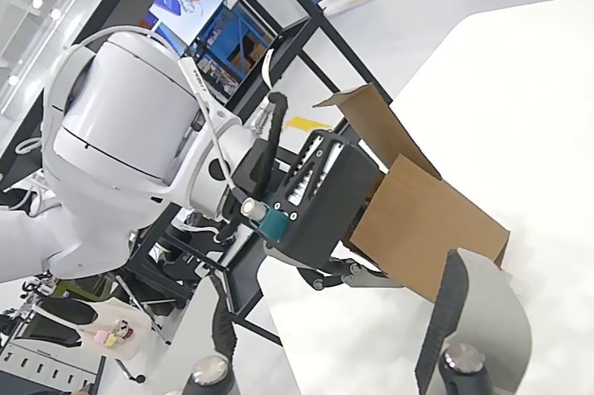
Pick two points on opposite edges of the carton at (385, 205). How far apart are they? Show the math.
Physical span ~ 8.4 cm
Edge pixels: (349, 239), (431, 163)
Apparent span = sqrt((431 - 349)**2 + (239 - 163)**2) = 112 px
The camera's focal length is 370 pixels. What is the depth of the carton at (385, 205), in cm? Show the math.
Depth = focal length * physical span / apparent span = 370 * 8.4 / 112 = 27.8 cm
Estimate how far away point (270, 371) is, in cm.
137.7
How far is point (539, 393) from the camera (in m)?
0.259
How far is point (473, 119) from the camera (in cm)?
46.6
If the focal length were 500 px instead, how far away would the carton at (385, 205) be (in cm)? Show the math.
Depth = focal length * physical span / apparent span = 500 * 8.4 / 112 = 37.5 cm
